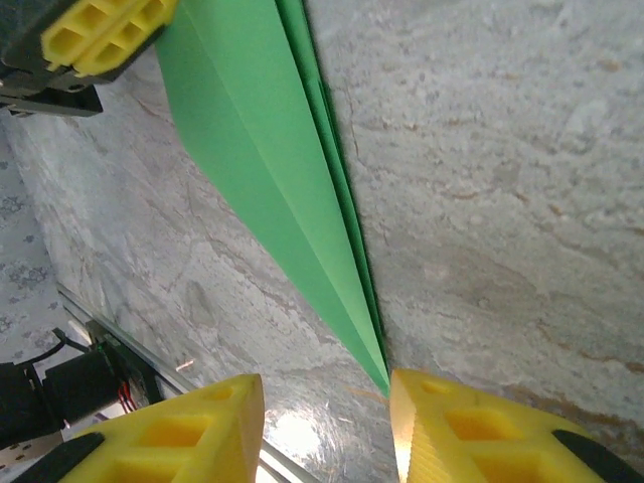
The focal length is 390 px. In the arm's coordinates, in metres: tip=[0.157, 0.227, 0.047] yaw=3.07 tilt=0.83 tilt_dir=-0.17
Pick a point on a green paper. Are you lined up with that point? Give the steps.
Green paper: pixel (245, 108)
Going straight down, the gripper lands at: (411, 333)
Offset right in the picture: about -0.071 m
Offset up in the picture: about 0.062 m
Picture right, in the arm's axes = (cos(yaw), sin(yaw)) = (cos(3.07), sin(3.07)) = (-0.997, 0.072)
Picture up, in the arm's axes = (-sin(yaw), cos(yaw)) = (-0.072, -0.997)
Move = offset right * picture right + offset up * picture up = -0.071 * (-0.997, 0.072) + 0.062 * (-0.072, -0.997) = (0.066, -0.067) m
New position = tip + move = (0.157, 0.227) + (0.066, -0.067) = (0.223, 0.160) m
Distance to move = sqrt(0.066^2 + (-0.067)^2) = 0.094 m
Lined up (within 0.02 m)? 0.094 >= 0.02, so no
